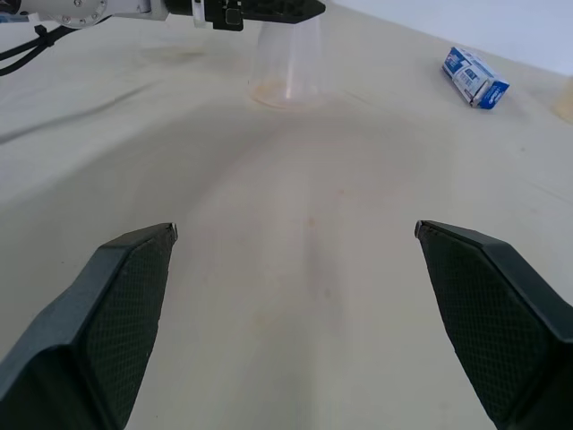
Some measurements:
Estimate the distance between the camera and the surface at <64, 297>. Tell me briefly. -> Estimated at 62 mm.
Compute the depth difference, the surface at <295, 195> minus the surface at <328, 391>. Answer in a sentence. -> The gap is 112 mm.
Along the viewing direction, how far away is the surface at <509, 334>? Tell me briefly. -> Roughly 64 mm from the viewpoint.
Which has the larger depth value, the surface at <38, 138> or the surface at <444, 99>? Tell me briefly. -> the surface at <444, 99>
